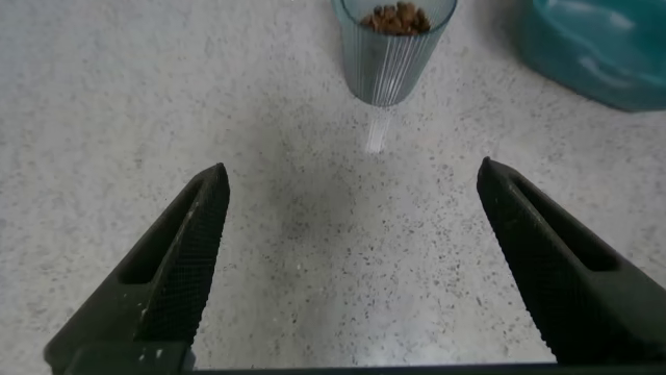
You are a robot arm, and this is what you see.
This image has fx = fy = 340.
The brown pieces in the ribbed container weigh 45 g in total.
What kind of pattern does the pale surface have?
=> Small speckles
If you measured straight from the point at (393, 57) to the point at (400, 143) with a ruler, what would you get? In cm, please. No need to be exact. Leave out the unit.
=> 9
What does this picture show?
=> A ribbed, clear container with brown pieces inside stands on a speckled pale surface near a teal object, with two dark gripper fingers in the foreground.
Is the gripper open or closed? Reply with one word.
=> Open
Is the gap between the camera and the point at (560, 281) smaller than 4 cm?
=> No
Compare the depth of the point at (146, 300) and the point at (263, 103); which is closer to the camera?
=> point at (146, 300)
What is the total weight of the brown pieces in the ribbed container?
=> 45 g
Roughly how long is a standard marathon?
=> A standard marathon is about 42.2 kilometres long.
The point at (393, 57) and the point at (395, 17): which is further from the camera?
=> point at (395, 17)
